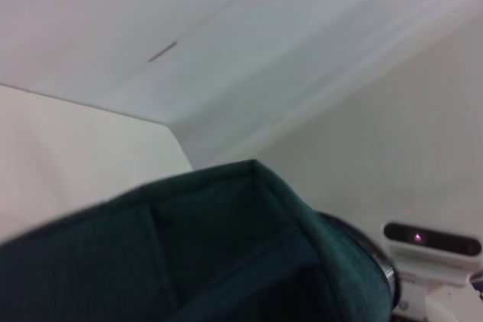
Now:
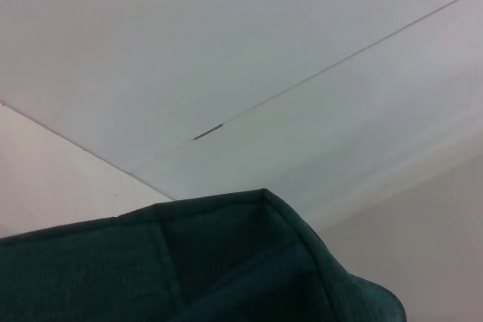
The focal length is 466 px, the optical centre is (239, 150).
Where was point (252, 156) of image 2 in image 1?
[219, 68]
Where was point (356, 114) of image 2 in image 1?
[324, 9]
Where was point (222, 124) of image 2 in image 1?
[176, 42]
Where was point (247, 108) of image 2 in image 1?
[199, 23]
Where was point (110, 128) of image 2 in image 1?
[48, 67]
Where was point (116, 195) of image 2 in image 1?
[74, 132]
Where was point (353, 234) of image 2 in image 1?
[342, 121]
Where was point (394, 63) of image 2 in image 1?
out of view
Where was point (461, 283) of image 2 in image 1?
[449, 156]
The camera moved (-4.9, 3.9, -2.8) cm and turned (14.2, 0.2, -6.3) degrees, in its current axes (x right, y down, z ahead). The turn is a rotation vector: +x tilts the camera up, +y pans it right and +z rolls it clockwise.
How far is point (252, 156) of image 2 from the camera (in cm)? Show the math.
In image 1: (219, 68)
Lens distortion: small
Corrected for the turn = (219, 68) rotated by (-14.2, -0.2, 6.3) degrees = (220, 182)
Disparity in x = 220 - 252 = -32 px
Pixels from centre = 220 - 239 = -19 px
Depth = (focal length × move right - pixels from centre × move ahead) / disparity = (466 × (-4.9) - (-19) × (-2.8)) / (-32) = (-2283.4 - 53.2) / (-32) = -2336.6 / (-32) = 73.0 cm
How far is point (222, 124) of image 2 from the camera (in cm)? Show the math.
In image 1: (176, 42)
Lens distortion: small
Corrected for the turn = (176, 42) rotated by (-14.2, -0.2, 6.3) degrees = (182, 153)
Disparity in x = 182 - 222 = -40 px
Pixels from centre = 182 - 239 = -57 px
Depth = (focal length × move right - pixels from centre × move ahead) / disparity = (466 × (-4.9) - (-57) × (-2.8)) / (-40) = (-2283.4 - 159.6) / (-40) = -2443 / (-40) = 61.1 cm
